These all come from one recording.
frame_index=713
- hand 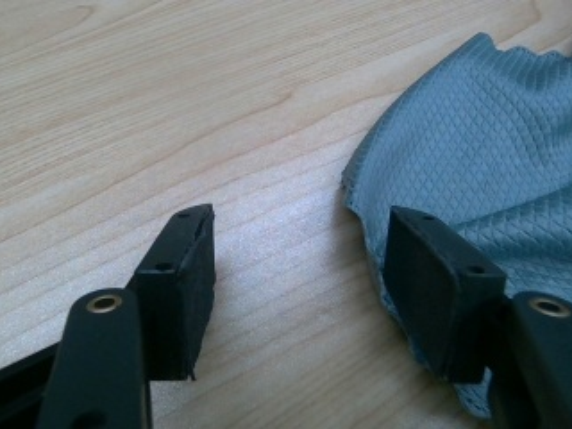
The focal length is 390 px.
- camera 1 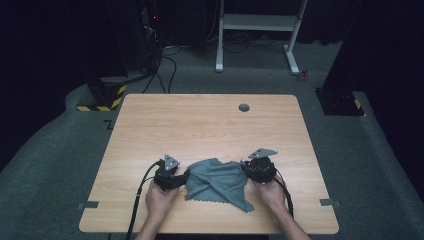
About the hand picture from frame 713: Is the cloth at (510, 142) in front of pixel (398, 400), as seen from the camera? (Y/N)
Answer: N
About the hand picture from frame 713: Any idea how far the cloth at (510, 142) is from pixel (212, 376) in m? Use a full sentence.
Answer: The estimated distance from pixel (212, 376) to the cloth at (510, 142) is 0.108 metres.
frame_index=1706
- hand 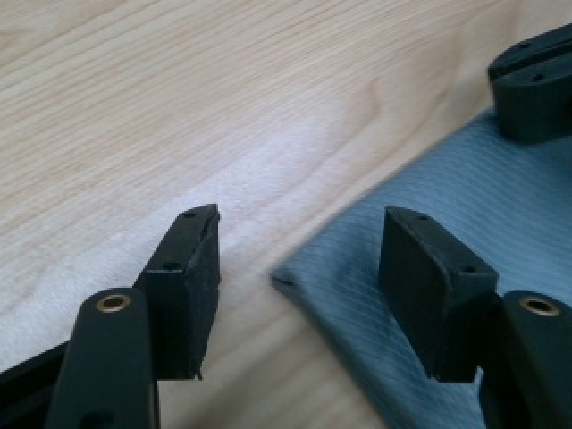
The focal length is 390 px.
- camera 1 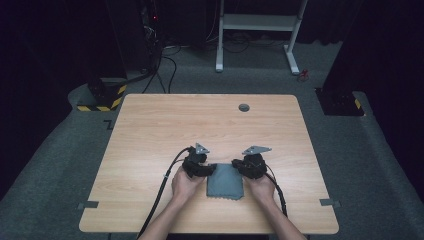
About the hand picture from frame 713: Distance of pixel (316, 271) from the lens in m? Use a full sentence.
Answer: Pixel (316, 271) sits 0.112 metres from the camera.
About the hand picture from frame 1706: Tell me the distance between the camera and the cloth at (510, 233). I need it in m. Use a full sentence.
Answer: The z-distance from the camera to the cloth at (510, 233) is 0.120 metres.
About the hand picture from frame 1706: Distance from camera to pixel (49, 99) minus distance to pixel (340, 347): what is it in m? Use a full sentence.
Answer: The difference in camera distance, pixel (49, 99) minus pixel (340, 347), is 0.022 metres.
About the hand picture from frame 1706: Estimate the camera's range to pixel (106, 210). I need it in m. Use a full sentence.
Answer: The estimated depth of pixel (106, 210) from the camera is 0.113 metres.
